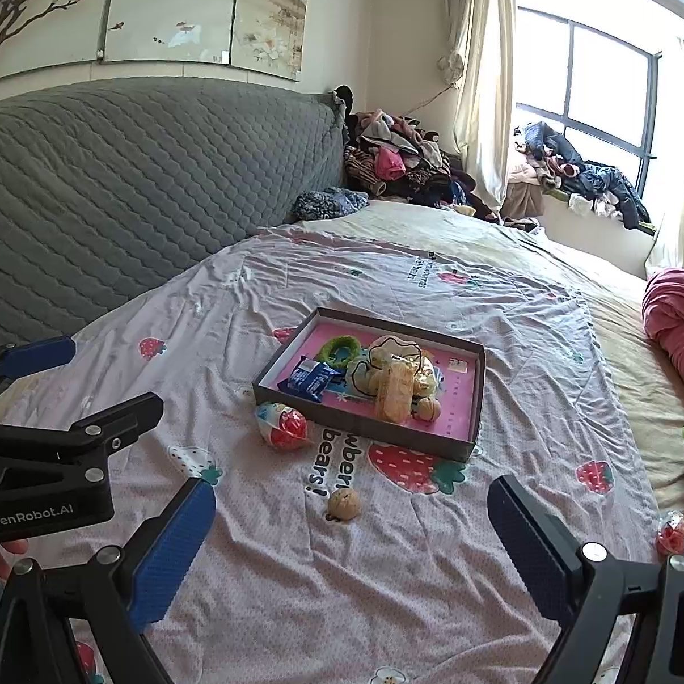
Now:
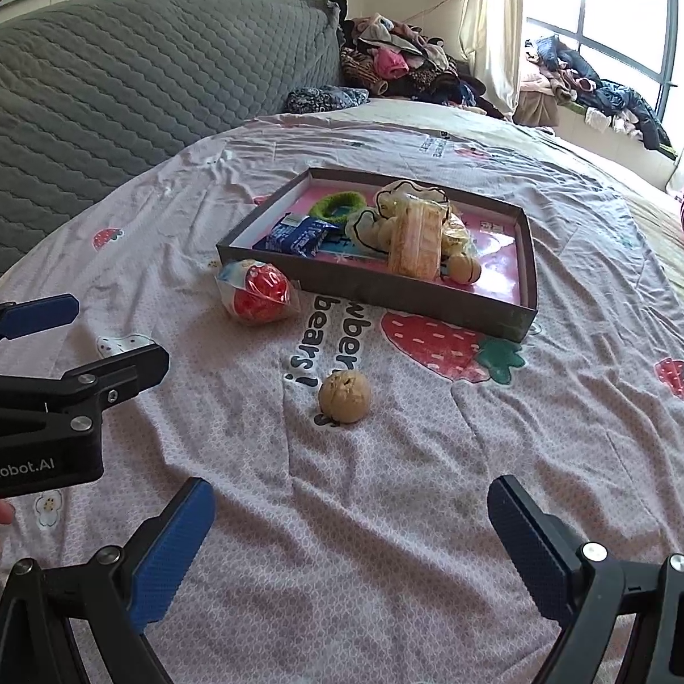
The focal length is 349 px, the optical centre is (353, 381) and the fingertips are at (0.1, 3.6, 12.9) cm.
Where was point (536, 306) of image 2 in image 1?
[477, 438]
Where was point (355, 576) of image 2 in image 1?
[349, 604]
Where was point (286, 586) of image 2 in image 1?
[310, 609]
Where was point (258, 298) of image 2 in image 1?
[287, 435]
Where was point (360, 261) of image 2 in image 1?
[355, 403]
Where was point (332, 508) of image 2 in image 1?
[336, 567]
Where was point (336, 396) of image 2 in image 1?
[338, 504]
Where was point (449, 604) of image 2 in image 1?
[402, 622]
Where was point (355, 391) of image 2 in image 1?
[350, 502]
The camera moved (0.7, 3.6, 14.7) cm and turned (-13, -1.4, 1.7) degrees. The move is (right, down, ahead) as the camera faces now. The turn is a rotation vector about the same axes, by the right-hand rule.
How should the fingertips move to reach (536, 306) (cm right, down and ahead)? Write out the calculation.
In image 1: (477, 438)
Lens distortion: too large to triangulate
Estimated depth ≈ 25.6 cm
Right of the camera ≈ 15.2 cm
Down from the camera ≈ -6.2 cm
From the fingertips = (right, down, depth) − fingertips = (15.2, -6.2, 25.6) − (0.1, 3.6, 12.9) = (15.1, -9.8, 12.7) cm
Between the fingers? no
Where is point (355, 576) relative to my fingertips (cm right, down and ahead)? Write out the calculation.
In image 1: (349, 604)
Lens distortion: too large to triangulate
Estimated depth ≈ 15.4 cm
Right of the camera ≈ 0.1 cm
Down from the camera ≈ 9.7 cm
From the fingertips = (right, down, depth) − fingertips = (0.1, 9.7, 15.4) − (0.1, 3.6, 12.9) = (0.0, 6.1, 2.5) cm
Between the fingers? no
